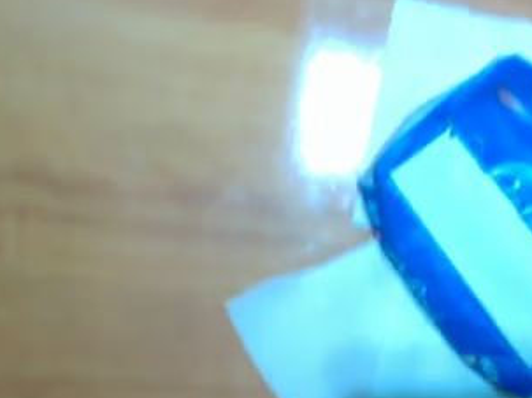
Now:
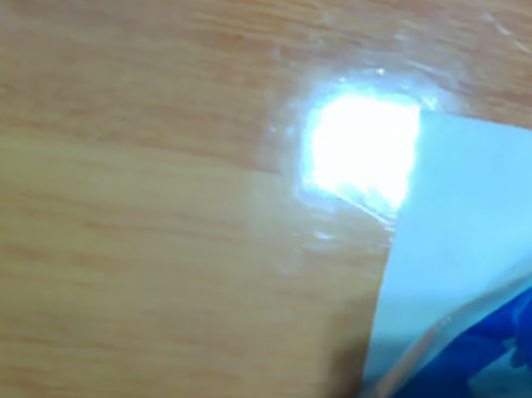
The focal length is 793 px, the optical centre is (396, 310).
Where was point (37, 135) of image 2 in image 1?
[161, 16]
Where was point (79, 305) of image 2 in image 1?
[189, 122]
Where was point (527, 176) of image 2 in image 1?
[460, 39]
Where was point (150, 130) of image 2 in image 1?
[230, 13]
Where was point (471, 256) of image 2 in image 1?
[427, 90]
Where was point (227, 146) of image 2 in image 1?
[277, 22]
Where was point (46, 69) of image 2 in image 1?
out of view
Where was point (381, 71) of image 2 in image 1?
out of view
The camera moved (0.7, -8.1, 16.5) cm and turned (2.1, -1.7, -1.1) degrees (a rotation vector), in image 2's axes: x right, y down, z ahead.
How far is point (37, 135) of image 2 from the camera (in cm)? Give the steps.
In image 1: (161, 16)
Lens distortion: small
With the camera's turn undone = (161, 16) rotated by (-2.1, 1.7, 1.1) degrees = (194, 47)
Disparity in x = 194 - 37 = 157 px
Pixels from centre = 194 - 396 = -202 px
Depth = (focal length * move right - pixels from centre * move ahead) / disparity = (793 * 0.7 - (-202) * 16.5) / 157 = (555.1 - (-3333)) / 157 = 3888.1 / 157 = 24.8 cm
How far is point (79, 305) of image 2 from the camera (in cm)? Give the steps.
In image 1: (189, 122)
Lens distortion: small
With the camera's turn undone = (189, 122) rotated by (-2.1, 1.7, 1.1) degrees = (219, 150)
Disparity in y = 150 - 305 = -155 px
Pixels from centre = 150 - 310 = -160 px
Depth = (focal length * move down - pixels from centre * move ahead) / disparity = (793 * (-8.1) - (-160) * 16.5) / (-155) = (-6423.3 - (-2640)) / (-155) = -3783.3 / (-155) = 24.4 cm
